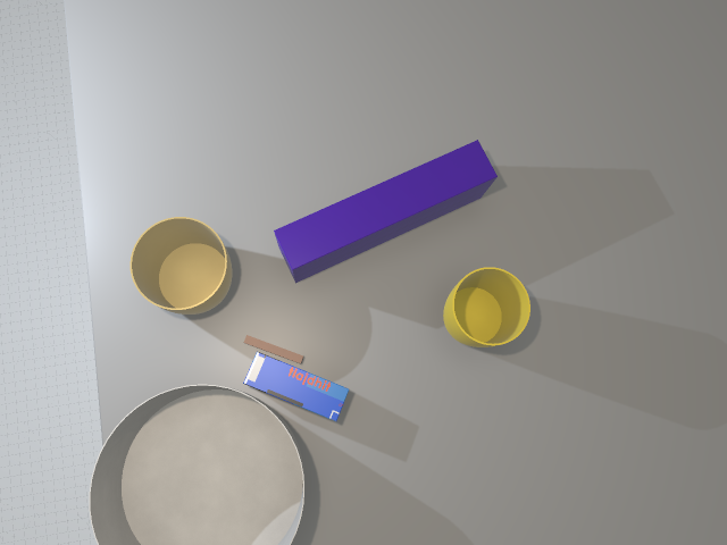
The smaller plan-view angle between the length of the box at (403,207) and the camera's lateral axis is 26 deg.
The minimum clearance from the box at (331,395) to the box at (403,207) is 9 cm.
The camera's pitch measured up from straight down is 11 deg.
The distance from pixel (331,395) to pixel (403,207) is 23 cm.
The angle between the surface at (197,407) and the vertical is 90 deg.
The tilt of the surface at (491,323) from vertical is 90 deg.
